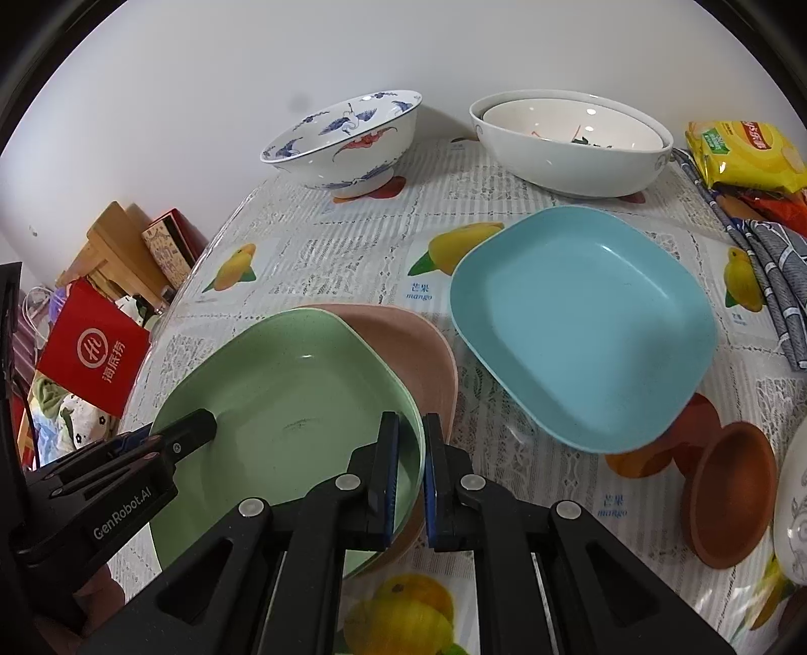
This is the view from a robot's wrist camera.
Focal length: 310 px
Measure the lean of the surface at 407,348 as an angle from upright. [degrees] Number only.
65
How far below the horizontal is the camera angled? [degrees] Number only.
53
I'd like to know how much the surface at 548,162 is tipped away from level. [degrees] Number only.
71
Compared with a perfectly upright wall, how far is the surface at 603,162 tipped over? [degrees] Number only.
17
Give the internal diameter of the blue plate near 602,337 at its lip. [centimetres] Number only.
14.2
